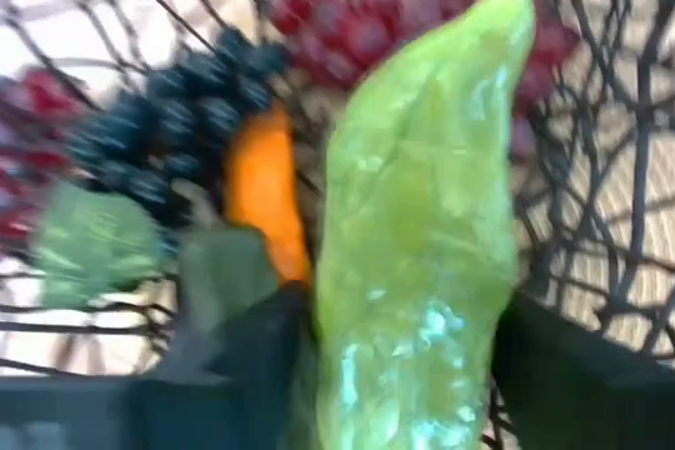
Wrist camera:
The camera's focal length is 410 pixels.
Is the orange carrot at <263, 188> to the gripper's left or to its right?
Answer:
Left
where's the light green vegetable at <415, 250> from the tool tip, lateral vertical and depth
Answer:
Right 0 cm, then up 2 cm, then back 2 cm
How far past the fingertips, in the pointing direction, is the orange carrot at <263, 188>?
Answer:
About 8 cm
